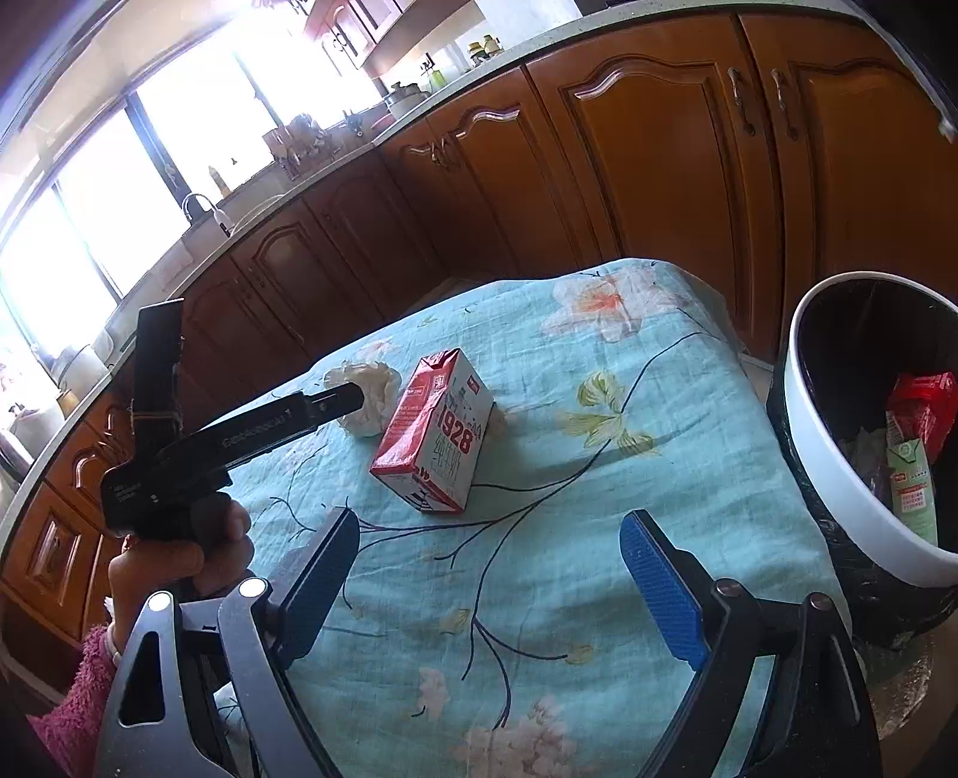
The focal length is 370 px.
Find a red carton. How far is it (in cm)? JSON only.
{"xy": [427, 455], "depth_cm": 17.7}
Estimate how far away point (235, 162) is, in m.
1.236
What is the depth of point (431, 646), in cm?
14.6
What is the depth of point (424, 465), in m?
0.173
